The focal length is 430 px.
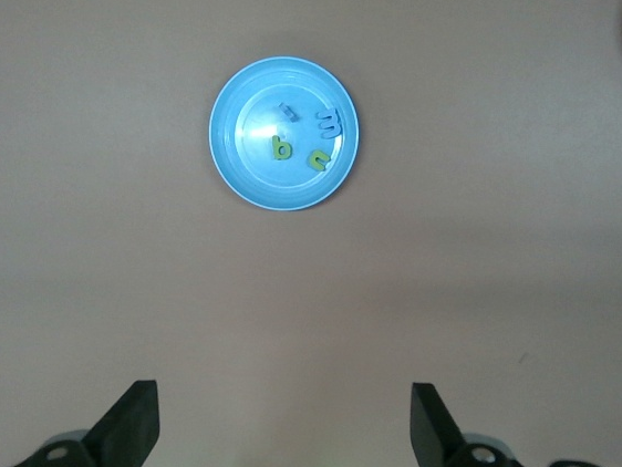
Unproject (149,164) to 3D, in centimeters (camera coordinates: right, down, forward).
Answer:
(-22.7, -9.7, 60.7)

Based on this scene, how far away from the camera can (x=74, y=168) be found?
0.611 meters

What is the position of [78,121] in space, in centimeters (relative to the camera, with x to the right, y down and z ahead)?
(-32.6, -15.7, 60.1)

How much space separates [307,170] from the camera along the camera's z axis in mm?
596

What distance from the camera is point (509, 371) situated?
2.091 feet

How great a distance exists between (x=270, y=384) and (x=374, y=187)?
1.104ft

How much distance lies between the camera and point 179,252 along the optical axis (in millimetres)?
625

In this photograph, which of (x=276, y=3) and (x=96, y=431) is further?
(x=276, y=3)

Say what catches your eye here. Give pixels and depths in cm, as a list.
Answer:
- small green curved letter (318, 159): 59.3 cm

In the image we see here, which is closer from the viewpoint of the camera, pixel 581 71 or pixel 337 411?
pixel 581 71

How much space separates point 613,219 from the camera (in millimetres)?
600

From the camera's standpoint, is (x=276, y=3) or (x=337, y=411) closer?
(x=276, y=3)

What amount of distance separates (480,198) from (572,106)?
0.169m

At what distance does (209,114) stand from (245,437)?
1.621ft

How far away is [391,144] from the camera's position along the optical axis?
1.943 ft

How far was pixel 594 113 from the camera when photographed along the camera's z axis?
0.578m

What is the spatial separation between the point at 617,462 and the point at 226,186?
0.731m

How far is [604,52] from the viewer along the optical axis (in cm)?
56.7
